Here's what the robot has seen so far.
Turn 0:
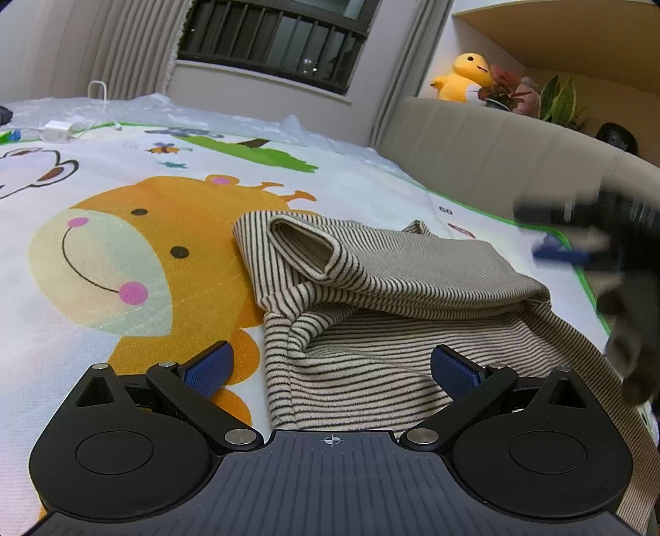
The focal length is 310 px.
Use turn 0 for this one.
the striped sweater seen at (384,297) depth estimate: 15.9 cm
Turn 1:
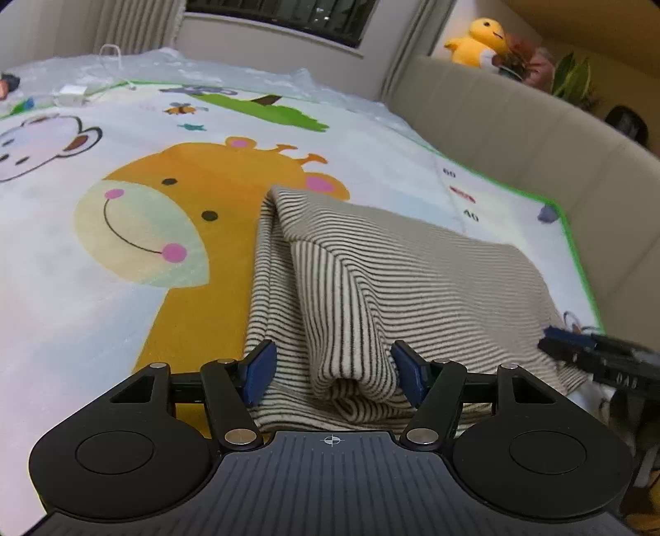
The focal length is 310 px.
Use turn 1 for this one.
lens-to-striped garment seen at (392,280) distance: 15.8 cm
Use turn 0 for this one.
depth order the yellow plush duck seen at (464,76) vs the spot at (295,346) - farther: the yellow plush duck seen at (464,76)
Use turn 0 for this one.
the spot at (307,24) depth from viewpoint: 167.1 cm
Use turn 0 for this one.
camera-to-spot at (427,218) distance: 48.7 cm
